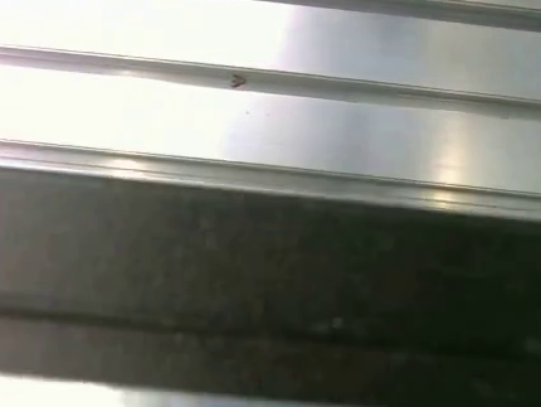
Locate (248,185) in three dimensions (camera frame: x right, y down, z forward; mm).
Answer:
(-9, -7, 210)

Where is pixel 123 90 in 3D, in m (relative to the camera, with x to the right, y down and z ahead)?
(-0.061, -0.047, 0.211)

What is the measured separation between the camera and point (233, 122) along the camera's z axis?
21.2 cm

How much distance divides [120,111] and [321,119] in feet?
0.28

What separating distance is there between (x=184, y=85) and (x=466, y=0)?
0.415ft

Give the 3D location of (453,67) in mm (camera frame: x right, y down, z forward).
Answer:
(78, -58, 218)

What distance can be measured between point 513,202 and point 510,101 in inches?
1.72

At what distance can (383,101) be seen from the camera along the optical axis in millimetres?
217

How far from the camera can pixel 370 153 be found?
211mm

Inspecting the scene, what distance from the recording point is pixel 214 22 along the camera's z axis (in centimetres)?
21.6

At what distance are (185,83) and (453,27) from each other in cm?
11.8

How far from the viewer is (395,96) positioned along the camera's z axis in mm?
218

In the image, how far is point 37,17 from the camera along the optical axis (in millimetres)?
212

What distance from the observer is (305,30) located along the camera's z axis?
21.8 centimetres

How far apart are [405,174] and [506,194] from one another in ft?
0.14

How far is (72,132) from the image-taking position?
20.6 cm

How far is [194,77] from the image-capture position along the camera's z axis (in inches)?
8.59

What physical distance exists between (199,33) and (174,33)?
0.01 metres
